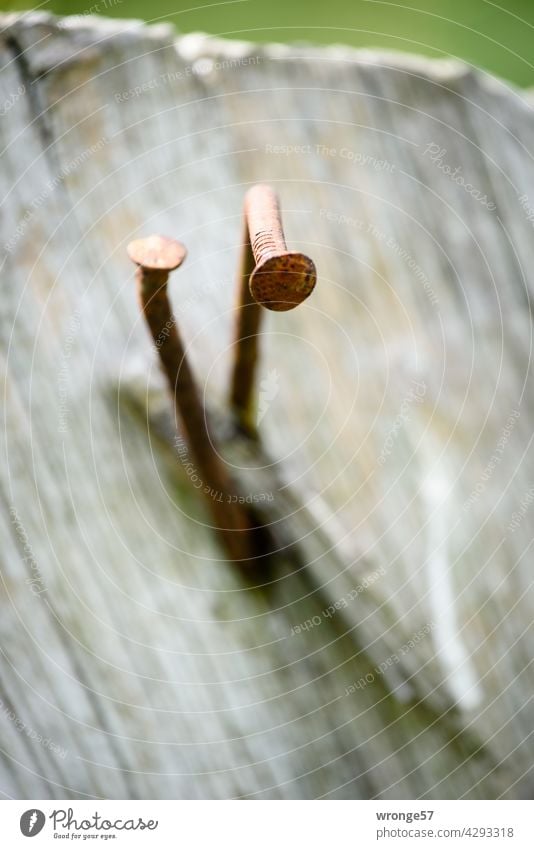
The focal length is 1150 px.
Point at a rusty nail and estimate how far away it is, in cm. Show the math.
Pixel: (184, 386)
Edges: (142, 239), (238, 557)
Size in the image = √((238 - 142)² + (557 - 239)²) = 332 px
True size ≈ 4.8 cm
Distance from the camera = focal length · true size / size in the image = 1150 · 4.8 / 332 = 16.6 cm
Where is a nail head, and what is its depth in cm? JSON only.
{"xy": [283, 281], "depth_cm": 13.8}
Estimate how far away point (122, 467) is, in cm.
18.1
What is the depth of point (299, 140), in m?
0.200
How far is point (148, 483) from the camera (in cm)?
18.1
